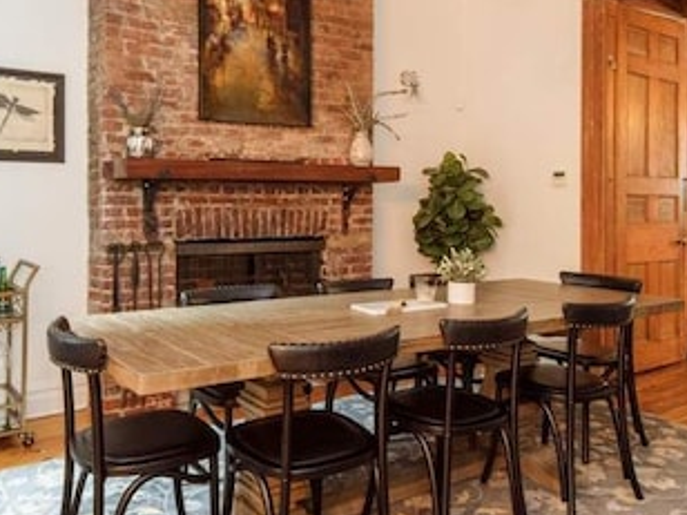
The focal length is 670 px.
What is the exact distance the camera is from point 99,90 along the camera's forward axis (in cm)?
380

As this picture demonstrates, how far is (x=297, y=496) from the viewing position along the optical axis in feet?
8.09

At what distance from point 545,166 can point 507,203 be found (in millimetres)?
464

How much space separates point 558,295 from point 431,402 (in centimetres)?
115

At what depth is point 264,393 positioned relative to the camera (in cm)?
235

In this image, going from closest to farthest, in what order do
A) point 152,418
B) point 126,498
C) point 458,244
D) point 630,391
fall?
point 126,498, point 152,418, point 630,391, point 458,244

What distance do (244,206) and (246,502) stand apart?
7.53 feet

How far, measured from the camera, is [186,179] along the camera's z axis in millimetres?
4036

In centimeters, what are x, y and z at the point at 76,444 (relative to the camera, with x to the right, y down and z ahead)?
(-85, 59, 213)

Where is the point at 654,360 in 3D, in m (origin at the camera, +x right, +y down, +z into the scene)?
(2.28, 0.74, 5.04)

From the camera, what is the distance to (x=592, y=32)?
4.63 metres

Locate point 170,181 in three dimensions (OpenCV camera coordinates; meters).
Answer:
(-1.08, -0.48, 4.07)

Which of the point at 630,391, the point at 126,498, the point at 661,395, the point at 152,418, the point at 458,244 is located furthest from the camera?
the point at 458,244

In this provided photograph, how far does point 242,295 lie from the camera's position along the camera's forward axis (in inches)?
130

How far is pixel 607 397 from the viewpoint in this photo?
294cm

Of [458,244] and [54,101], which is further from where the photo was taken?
[458,244]

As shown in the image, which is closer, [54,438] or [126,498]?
[126,498]

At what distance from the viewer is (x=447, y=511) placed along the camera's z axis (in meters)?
2.28

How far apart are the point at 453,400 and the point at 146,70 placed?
2727 mm

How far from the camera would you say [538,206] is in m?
5.19

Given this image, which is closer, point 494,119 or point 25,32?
point 25,32

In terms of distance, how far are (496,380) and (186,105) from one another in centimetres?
248

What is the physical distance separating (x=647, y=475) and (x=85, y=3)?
12.9 ft
